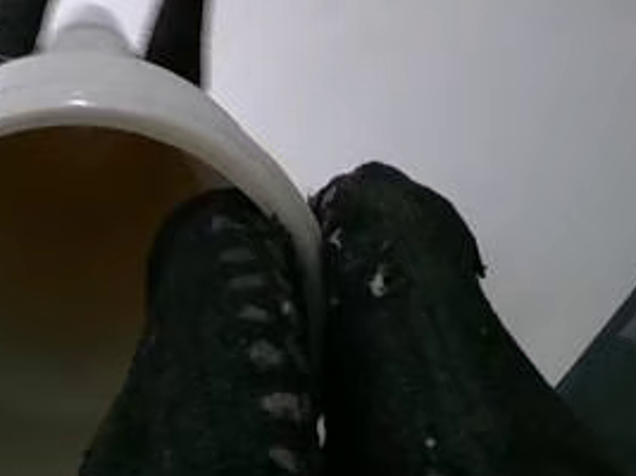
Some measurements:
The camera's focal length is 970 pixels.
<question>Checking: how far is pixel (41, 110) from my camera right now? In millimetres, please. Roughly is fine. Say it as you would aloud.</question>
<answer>Eighty-six millimetres.</answer>
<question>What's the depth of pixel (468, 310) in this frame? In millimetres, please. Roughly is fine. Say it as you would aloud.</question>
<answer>Seventy-four millimetres.</answer>
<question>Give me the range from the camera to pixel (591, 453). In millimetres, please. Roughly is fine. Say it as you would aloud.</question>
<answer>Sixty-seven millimetres.</answer>
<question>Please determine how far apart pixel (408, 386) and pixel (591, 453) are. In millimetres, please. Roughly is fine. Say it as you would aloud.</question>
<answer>Twelve millimetres.</answer>
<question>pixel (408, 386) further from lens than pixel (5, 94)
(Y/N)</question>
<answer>N.</answer>
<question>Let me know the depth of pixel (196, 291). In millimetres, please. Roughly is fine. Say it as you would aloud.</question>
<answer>Seventy-one millimetres.</answer>
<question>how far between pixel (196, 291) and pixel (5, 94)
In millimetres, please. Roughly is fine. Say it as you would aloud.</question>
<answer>Thirty-three millimetres.</answer>
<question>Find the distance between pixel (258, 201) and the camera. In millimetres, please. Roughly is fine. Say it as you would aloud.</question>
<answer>Eighty-seven millimetres.</answer>
